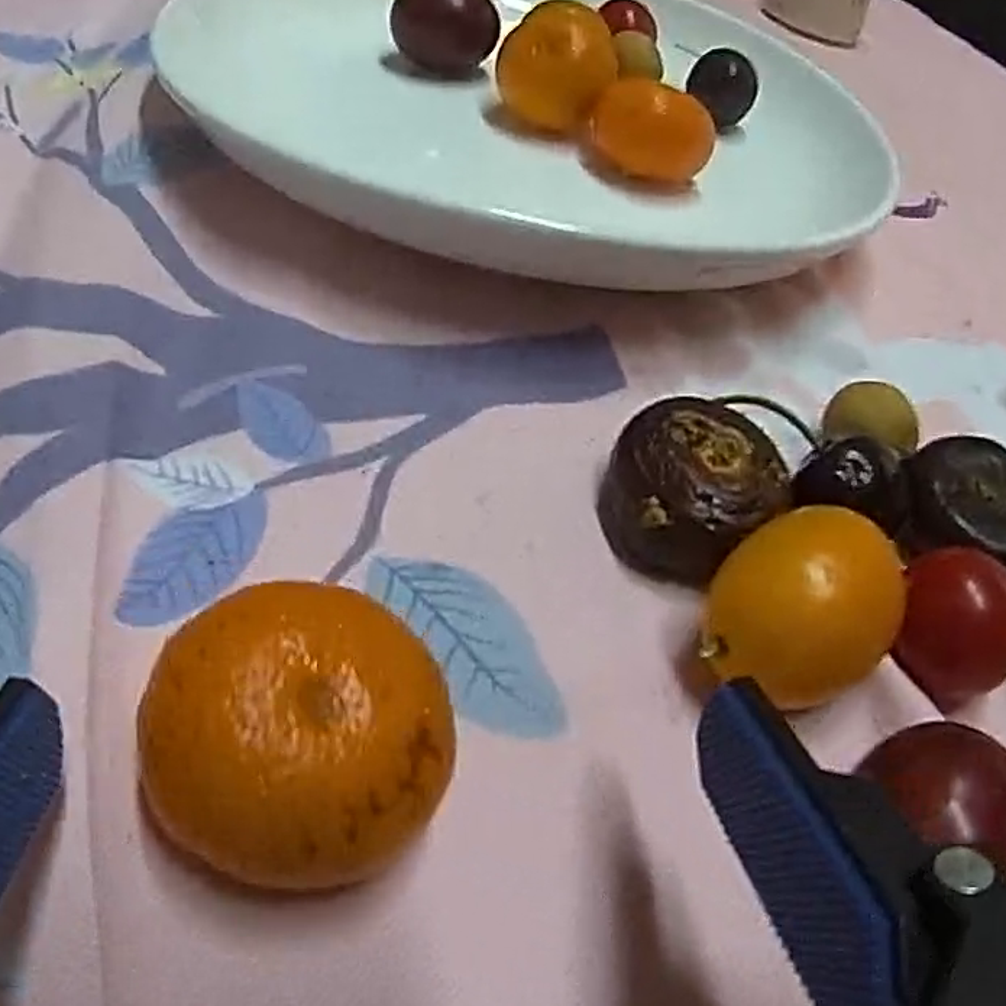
the orange at (291,723) width: 2 in.
distance camera to the white plate: 12 in.
true distance the orange at (291,723) to the white plate at (275,49): 11 in.
the orange at (291,723) depth value: 4 in.
